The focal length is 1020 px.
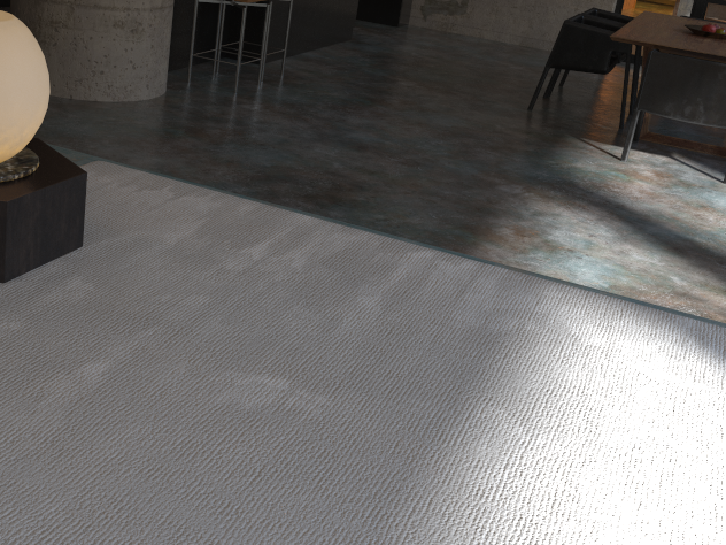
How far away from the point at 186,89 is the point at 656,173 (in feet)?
10.7

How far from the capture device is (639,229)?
559 centimetres

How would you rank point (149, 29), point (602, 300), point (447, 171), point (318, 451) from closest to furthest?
point (318, 451), point (602, 300), point (447, 171), point (149, 29)

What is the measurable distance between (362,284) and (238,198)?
0.77 meters

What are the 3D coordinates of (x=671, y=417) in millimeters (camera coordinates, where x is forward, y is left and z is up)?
(2555, -744, -350)

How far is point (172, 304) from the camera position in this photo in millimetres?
2675

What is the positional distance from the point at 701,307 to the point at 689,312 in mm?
106

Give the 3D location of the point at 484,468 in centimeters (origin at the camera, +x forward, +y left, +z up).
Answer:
(218, -25, -41)

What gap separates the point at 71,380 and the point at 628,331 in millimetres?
1614

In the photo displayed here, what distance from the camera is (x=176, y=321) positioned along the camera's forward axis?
2578 millimetres

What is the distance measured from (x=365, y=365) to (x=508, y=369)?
0.38m

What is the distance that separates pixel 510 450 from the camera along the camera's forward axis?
2264 mm

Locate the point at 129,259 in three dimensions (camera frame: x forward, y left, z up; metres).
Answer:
(2.92, 0.68, 0.04)

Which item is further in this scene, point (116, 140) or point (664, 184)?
point (664, 184)

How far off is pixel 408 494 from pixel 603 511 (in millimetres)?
399

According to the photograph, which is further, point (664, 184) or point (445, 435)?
point (664, 184)

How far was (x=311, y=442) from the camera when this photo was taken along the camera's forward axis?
7.10 ft

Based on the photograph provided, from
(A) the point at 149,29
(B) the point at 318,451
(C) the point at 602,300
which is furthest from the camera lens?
(A) the point at 149,29

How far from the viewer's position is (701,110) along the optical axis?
6829mm

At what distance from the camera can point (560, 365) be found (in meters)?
2.73

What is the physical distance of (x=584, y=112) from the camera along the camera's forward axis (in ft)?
27.8

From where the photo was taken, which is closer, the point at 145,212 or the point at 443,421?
the point at 443,421

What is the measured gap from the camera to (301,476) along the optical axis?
2037mm
